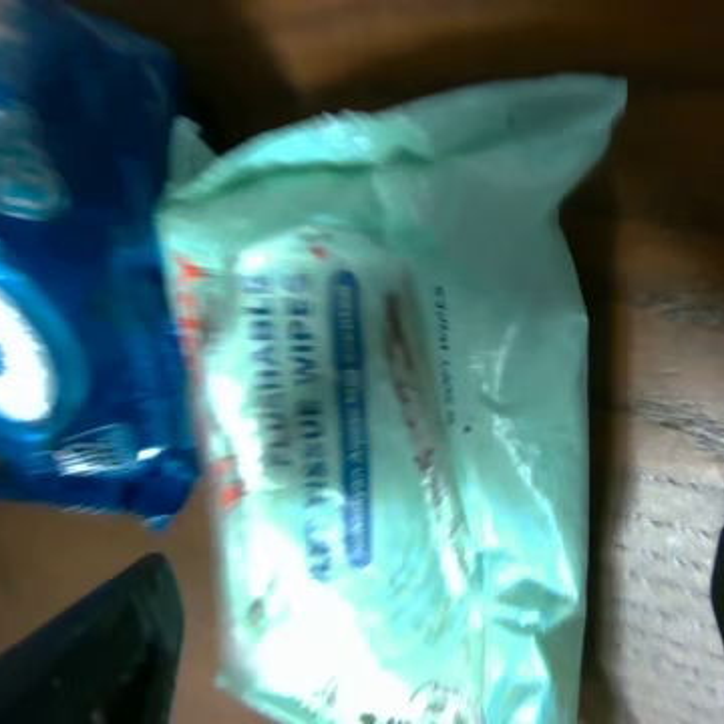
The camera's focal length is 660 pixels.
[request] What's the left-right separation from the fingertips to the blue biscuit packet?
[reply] About 6.0 centimeters to the left, I think.
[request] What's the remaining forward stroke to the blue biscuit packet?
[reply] 3.5 centimeters from the fingertips.
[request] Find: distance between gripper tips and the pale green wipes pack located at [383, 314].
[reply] Roughly 4.2 centimeters.
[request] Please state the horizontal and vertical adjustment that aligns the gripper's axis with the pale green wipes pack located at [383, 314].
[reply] Shift 0.6 centimeters to the left and 3.9 centimeters up.
